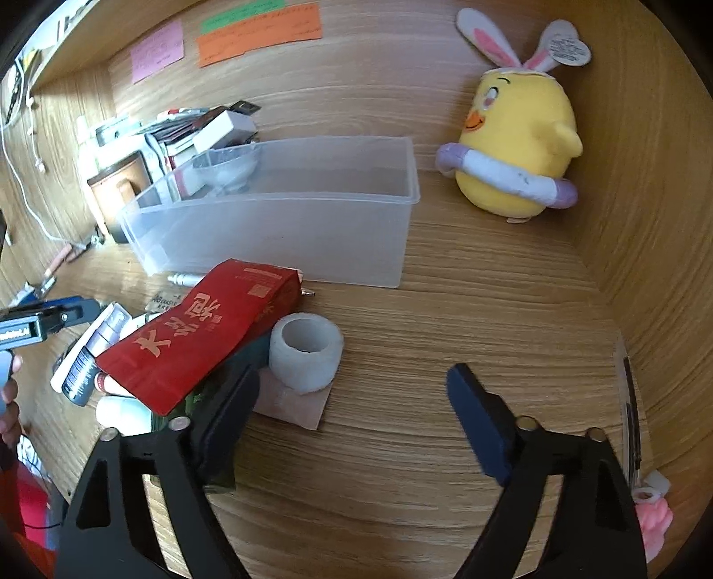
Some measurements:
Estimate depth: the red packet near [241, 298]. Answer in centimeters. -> It's 14 cm away.
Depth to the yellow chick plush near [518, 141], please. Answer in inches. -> Around 7 in.
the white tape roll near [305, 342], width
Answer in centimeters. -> Approximately 4 cm.
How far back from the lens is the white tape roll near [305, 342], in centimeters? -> Roughly 15 cm.
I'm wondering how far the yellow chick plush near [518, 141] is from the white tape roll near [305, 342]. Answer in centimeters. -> Somewhere around 24 cm.
